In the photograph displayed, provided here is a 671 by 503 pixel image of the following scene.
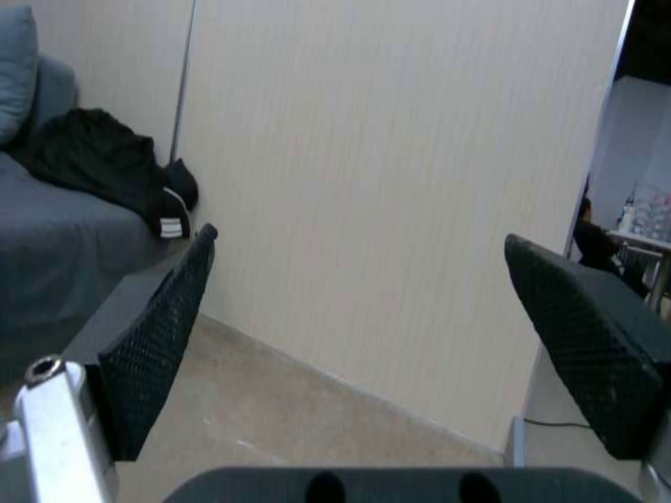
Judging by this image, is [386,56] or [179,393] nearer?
[179,393]

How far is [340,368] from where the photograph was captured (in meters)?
1.144

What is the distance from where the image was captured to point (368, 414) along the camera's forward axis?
3.398ft

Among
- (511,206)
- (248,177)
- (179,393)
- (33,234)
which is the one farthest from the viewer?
(248,177)

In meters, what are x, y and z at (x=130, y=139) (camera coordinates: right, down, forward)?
(-0.696, -0.287, 1.147)

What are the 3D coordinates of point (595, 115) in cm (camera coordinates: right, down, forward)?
(71.6, -28.4, 93.5)

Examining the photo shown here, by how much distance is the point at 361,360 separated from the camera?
1.126 m

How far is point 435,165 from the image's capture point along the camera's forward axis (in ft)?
3.383

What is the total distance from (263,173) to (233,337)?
17.07 inches

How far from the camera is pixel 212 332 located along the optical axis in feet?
3.812

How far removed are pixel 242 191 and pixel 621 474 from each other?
1491 millimetres

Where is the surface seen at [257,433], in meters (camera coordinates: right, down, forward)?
(-0.192, 0.331, 0.831)

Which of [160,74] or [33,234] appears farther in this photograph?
[160,74]

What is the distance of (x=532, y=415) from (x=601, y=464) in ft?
0.770

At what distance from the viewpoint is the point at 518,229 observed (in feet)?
3.263

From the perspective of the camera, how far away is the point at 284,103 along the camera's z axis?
1.108m

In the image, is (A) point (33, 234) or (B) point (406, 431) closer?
(A) point (33, 234)

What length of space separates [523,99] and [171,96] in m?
1.132

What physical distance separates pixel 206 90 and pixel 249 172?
0.844 feet

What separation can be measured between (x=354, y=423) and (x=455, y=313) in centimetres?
39.4

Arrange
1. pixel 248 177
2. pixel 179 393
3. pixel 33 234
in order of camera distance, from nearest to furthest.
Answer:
pixel 33 234 < pixel 179 393 < pixel 248 177

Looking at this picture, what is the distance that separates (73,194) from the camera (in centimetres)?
89.7

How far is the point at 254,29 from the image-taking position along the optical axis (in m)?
1.106
